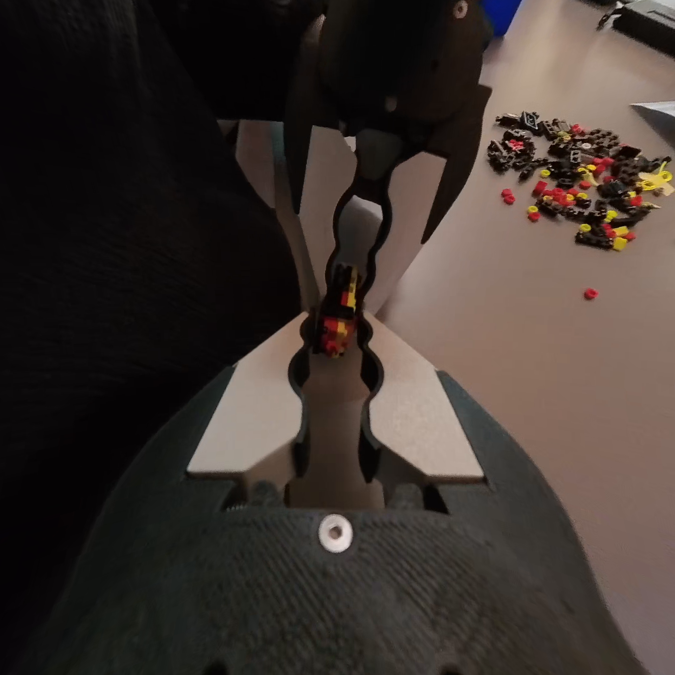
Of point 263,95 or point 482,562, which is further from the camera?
point 263,95

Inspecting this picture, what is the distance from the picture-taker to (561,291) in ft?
0.734

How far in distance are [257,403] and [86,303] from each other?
0.082 meters

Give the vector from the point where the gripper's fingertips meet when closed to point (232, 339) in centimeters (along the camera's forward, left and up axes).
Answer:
(0.8, 6.0, -1.6)

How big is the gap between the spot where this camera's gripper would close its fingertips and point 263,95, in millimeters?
210

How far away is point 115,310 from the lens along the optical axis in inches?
4.56

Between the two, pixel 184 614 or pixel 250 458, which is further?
pixel 250 458

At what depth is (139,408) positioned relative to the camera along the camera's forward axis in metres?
0.118

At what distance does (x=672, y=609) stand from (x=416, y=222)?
234 mm

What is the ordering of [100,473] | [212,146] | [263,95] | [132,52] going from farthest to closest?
[263,95] > [212,146] > [132,52] > [100,473]

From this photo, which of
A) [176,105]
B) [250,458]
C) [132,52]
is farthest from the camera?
[176,105]

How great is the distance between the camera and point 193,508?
0.187 feet

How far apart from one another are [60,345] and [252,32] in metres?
0.243

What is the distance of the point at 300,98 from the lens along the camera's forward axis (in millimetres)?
133

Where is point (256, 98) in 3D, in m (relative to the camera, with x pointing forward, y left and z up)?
(0.235, 0.067, 0.199)

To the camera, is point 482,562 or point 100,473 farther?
point 100,473

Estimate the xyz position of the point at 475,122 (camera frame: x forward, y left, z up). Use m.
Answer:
(0.134, -0.065, 0.102)

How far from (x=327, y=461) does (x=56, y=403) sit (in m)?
0.125

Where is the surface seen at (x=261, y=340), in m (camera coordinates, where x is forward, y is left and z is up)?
(0.176, 0.047, -0.002)

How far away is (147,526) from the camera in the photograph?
0.178ft

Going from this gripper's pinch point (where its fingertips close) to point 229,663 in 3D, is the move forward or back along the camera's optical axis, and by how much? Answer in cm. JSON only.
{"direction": "back", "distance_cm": 11.5}

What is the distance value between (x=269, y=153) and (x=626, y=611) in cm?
41.4

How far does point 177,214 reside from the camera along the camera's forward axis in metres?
0.153

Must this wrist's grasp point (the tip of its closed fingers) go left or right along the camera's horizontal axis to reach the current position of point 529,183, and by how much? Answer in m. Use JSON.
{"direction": "right", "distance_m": 0.188}

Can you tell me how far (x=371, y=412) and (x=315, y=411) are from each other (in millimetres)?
108

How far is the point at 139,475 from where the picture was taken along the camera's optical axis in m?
0.062

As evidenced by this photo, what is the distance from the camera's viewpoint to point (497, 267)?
0.763 ft
